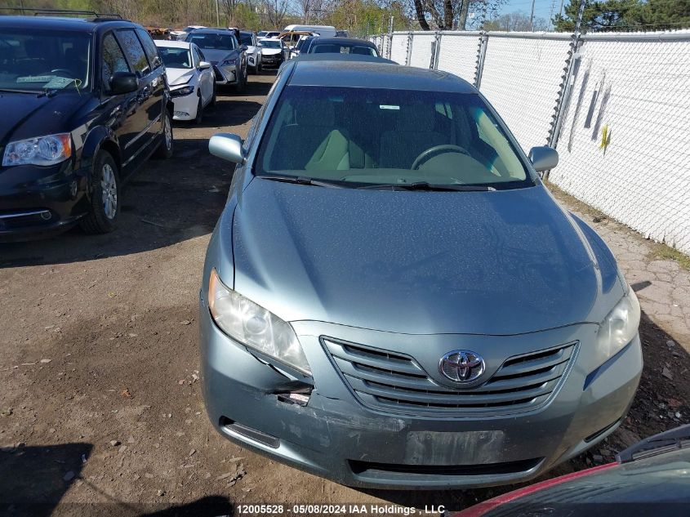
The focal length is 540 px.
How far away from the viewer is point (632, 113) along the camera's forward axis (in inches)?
242

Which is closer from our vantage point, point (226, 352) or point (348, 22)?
point (226, 352)

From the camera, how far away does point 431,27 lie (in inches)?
976

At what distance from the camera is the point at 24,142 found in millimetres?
4219

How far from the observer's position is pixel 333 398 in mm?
1976

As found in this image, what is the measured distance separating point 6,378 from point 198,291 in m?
1.43

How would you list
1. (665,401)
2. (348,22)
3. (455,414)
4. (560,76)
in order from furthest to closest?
1. (348,22)
2. (560,76)
3. (665,401)
4. (455,414)

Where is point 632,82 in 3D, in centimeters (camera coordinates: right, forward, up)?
(326, 616, 199)

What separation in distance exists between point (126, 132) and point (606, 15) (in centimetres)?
2910

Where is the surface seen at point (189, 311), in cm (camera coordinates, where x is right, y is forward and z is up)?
(-113, 394, -39)

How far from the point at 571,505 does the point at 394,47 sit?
19831mm

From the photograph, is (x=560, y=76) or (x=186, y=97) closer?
(x=560, y=76)

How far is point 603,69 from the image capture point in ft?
21.9

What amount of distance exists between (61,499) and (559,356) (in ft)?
7.09

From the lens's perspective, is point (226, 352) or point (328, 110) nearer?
point (226, 352)

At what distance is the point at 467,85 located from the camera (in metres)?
3.97

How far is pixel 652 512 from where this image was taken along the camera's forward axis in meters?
1.15

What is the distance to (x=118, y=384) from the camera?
3.11 metres

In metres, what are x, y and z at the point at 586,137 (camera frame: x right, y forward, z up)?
(3.11, 6.99, 1.55)

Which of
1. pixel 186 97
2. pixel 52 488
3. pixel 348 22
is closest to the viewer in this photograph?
pixel 52 488

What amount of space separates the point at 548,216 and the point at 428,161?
0.84 meters

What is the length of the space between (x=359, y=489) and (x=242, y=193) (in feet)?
5.30

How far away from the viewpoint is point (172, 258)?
190 inches
